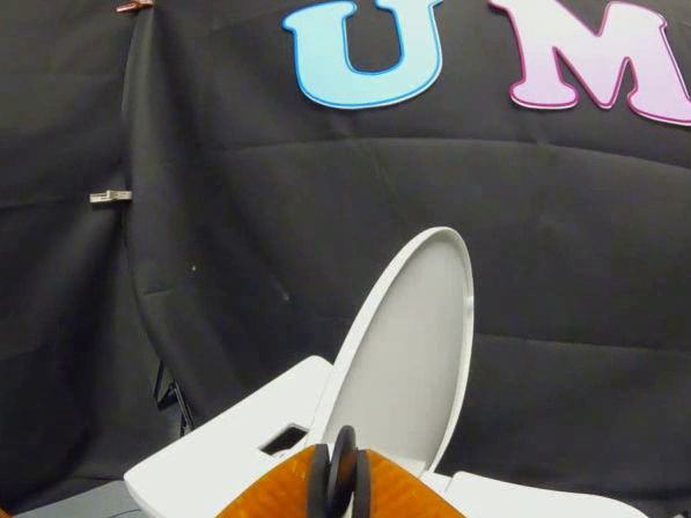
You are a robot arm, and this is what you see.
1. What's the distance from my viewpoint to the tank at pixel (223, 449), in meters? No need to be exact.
It's 0.35m away.
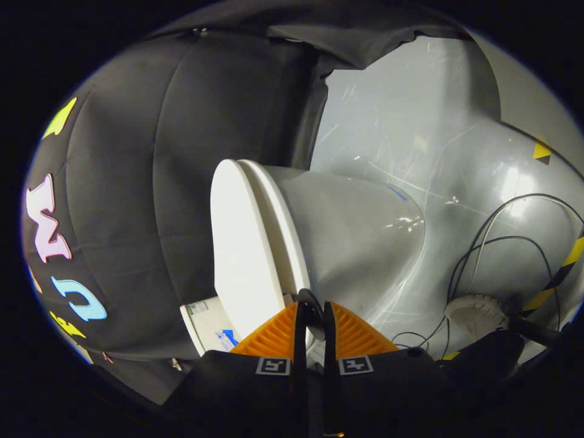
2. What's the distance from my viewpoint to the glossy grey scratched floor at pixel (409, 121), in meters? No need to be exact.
It's 0.41m away.
